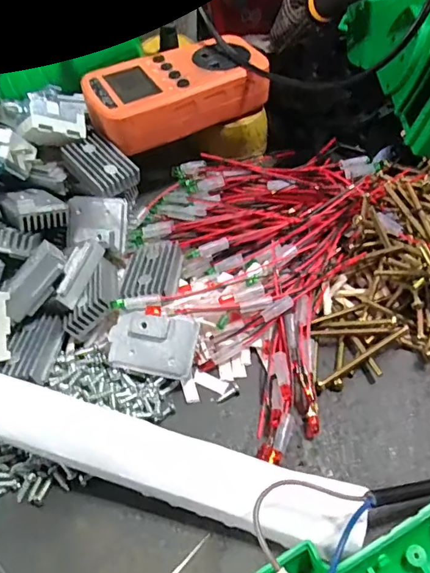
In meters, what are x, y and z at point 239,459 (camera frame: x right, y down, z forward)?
(0.011, 0.077, 0.210)

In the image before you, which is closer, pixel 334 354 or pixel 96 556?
pixel 96 556

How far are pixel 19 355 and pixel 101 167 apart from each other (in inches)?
5.07

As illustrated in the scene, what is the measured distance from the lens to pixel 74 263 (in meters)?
0.273

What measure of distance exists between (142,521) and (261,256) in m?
0.161

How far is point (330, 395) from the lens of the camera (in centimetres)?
24.8

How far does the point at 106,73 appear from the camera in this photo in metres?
0.340

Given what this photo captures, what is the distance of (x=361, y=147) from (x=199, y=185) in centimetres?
13.1

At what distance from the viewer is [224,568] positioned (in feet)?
0.667

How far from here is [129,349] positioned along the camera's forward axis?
25.2 centimetres

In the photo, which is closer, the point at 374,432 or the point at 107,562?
the point at 107,562

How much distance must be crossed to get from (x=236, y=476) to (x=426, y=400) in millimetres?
106

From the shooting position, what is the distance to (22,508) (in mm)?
220

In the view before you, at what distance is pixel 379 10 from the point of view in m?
0.350

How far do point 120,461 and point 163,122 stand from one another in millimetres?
221

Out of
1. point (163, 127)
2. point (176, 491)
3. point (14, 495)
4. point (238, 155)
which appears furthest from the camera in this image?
point (238, 155)

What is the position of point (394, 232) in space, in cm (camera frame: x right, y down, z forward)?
(10.4, -3.1, 27.4)

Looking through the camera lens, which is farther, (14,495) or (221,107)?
(221,107)

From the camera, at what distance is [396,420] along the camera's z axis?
0.772 ft

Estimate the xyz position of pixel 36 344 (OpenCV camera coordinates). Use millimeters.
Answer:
(-95, 31, 255)

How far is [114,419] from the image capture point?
0.219 m

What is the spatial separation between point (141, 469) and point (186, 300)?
0.100 metres

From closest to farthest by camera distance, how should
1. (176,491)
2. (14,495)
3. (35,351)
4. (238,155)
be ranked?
(176,491)
(14,495)
(35,351)
(238,155)
